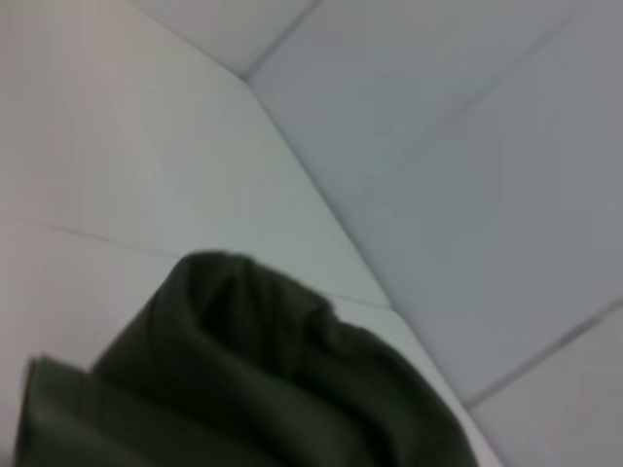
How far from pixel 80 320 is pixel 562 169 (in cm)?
71.0

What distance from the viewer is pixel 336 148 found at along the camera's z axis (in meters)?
1.068

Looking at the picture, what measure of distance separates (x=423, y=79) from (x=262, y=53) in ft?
1.129

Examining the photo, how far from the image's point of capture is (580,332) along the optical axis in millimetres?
803

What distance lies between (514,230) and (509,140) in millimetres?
139

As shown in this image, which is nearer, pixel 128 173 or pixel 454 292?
pixel 128 173

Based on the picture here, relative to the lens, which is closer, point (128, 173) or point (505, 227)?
point (128, 173)

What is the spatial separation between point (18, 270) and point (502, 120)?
29.60 inches

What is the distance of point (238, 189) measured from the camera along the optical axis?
0.768 m

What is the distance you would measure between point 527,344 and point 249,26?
0.732 metres

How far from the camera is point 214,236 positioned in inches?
24.28

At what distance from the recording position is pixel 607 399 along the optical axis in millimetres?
772

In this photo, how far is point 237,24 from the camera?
42.76 inches

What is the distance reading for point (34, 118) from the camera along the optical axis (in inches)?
20.16

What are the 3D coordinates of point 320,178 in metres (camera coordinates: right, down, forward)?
(0.029, -0.107, 1.074)

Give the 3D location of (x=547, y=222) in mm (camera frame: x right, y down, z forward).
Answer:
(345, -21, 851)

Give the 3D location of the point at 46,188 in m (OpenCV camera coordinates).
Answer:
(-0.196, -0.037, 0.454)

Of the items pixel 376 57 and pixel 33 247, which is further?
pixel 376 57

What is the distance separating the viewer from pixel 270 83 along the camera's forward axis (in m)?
1.174

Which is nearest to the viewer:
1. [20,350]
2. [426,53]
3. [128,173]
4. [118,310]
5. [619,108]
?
[20,350]

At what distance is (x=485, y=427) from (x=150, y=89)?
2.130 feet

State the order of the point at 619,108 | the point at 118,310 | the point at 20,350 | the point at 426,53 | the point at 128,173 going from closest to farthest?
the point at 20,350
the point at 118,310
the point at 128,173
the point at 619,108
the point at 426,53

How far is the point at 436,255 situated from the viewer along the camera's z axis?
0.930 metres
